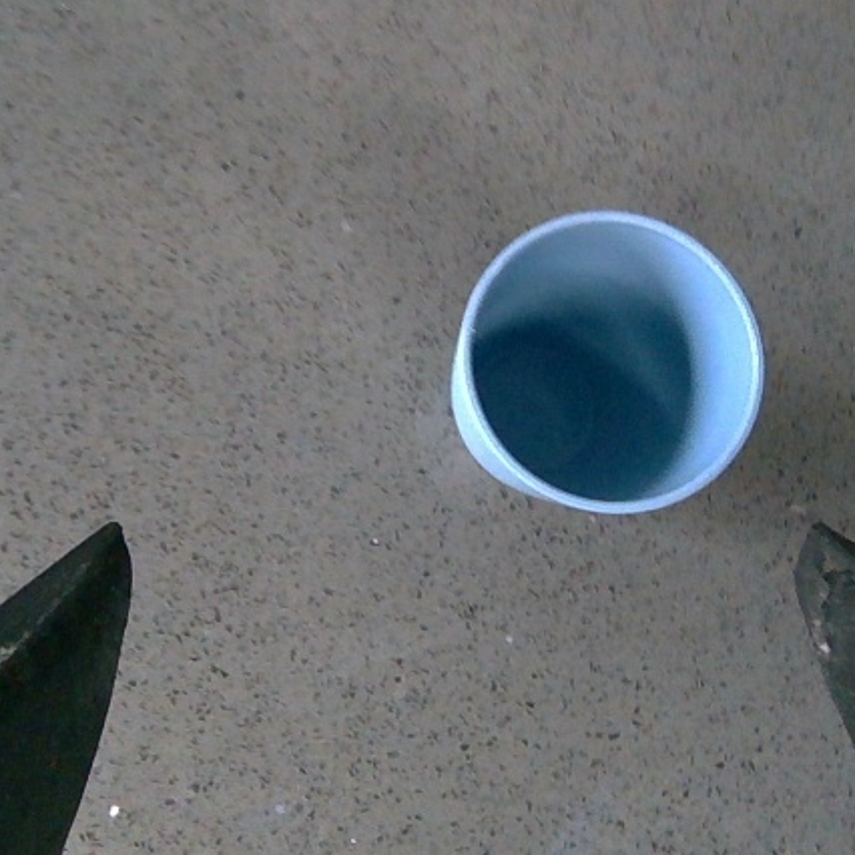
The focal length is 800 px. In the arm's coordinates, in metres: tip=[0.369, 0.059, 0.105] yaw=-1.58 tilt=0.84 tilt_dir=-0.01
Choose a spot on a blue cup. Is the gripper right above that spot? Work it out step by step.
Blue cup: at (607, 362)
Going straight down, the gripper lands at: (392, 615)
Offset right in the image: about 0.075 m
Offset up in the image: about 0.089 m
Image right, in the arm's axes = (cos(yaw), sin(yaw)) = (cos(-1.58), sin(-1.58)) = (-0.009, -1.000)
Image up, in the arm's axes = (-sin(yaw), cos(yaw)) = (1.000, -0.009)
Move = offset right * image right + offset up * image up = 0.075 * (-0.009, -1.000) + 0.089 * (1.000, -0.009) = (0.088, -0.076) m
New position = tip + move = (0.369, 0.059) + (0.088, -0.076) = (0.457, -0.017) m
Length of the move = sqrt(0.088^2 + (-0.076)^2) = 0.116 m
Lined up (within 0.02 m)? 0.116 >= 0.02, so no
